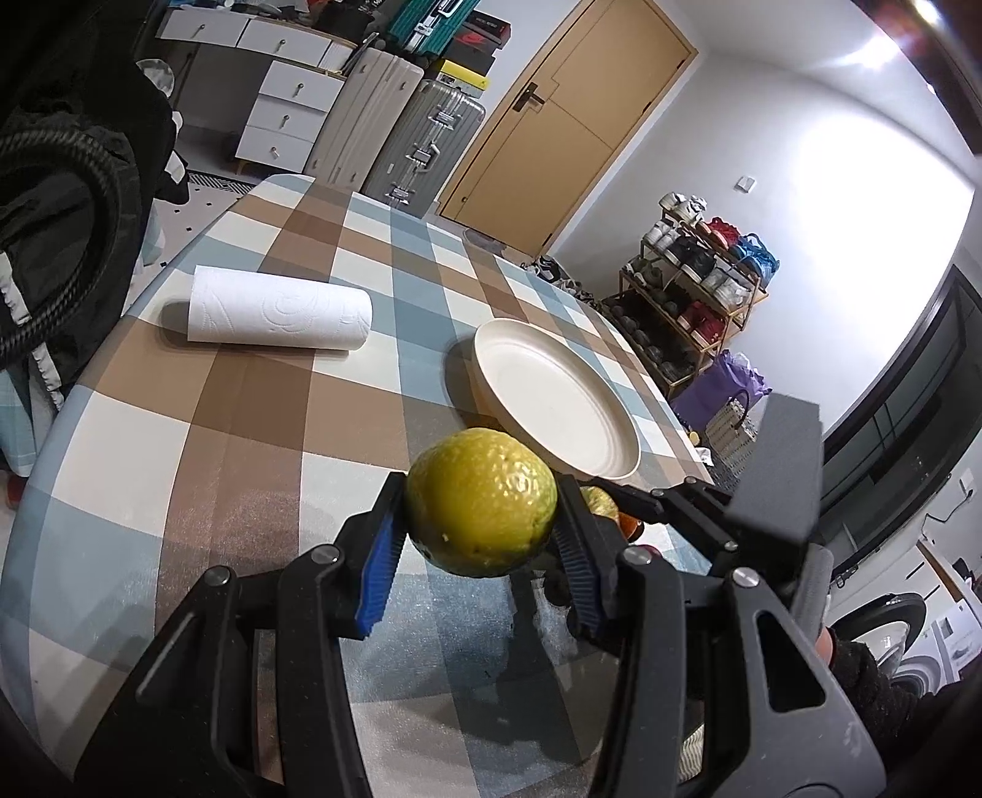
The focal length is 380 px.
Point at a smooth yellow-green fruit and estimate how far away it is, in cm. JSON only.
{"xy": [482, 497], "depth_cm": 9.7}
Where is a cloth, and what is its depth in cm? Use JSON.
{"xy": [182, 458], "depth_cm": 14.0}
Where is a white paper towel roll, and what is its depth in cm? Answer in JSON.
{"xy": [233, 306], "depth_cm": 18.1}
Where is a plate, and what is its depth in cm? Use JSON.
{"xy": [547, 397], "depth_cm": 36.9}
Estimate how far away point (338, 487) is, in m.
0.186
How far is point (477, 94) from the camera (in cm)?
142.7
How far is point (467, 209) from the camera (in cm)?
229.4
